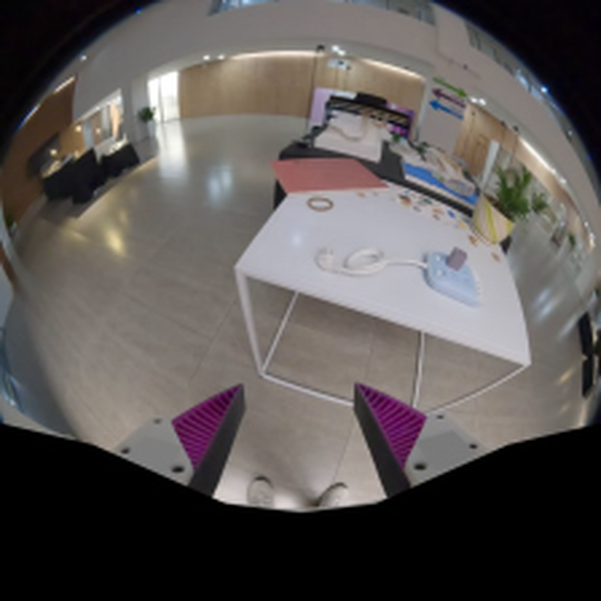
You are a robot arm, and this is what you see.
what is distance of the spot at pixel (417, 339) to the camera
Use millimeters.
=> Approximately 1319 millimeters.
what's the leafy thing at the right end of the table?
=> a potted green plant
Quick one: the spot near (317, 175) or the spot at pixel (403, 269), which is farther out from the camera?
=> The spot near (317, 175).
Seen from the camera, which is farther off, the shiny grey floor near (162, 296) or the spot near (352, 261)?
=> The shiny grey floor.
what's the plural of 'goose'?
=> geese
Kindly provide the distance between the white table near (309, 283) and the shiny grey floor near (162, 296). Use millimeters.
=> Approximately 1261 millimeters.
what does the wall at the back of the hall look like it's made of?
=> it looks like it's covered in light wood panels.
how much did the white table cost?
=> can't tell from the photo
